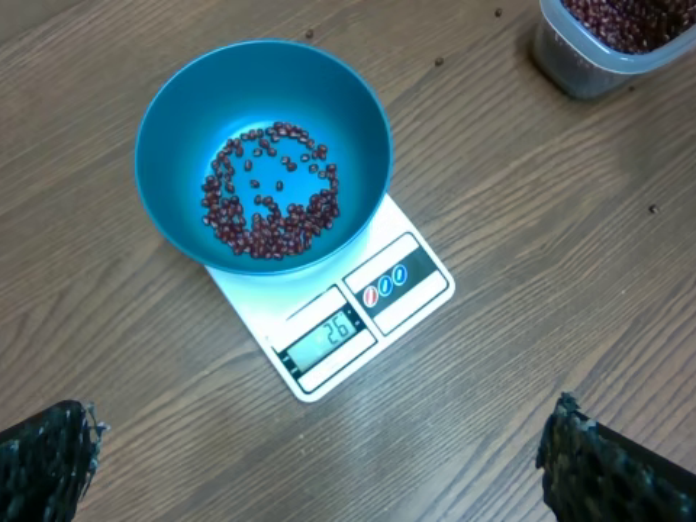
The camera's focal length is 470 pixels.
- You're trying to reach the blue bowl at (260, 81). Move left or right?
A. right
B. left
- B. left
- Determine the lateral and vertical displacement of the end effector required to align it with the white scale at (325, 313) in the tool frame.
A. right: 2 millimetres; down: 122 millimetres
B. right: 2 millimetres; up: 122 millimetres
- A. right: 2 millimetres; down: 122 millimetres
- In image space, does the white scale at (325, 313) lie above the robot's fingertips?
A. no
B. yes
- B. yes
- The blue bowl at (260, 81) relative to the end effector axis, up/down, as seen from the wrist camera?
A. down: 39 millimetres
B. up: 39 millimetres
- B. up: 39 millimetres
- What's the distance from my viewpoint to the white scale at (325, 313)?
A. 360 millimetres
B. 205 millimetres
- A. 360 millimetres
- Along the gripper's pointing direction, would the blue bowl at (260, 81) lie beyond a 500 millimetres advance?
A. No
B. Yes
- A. No
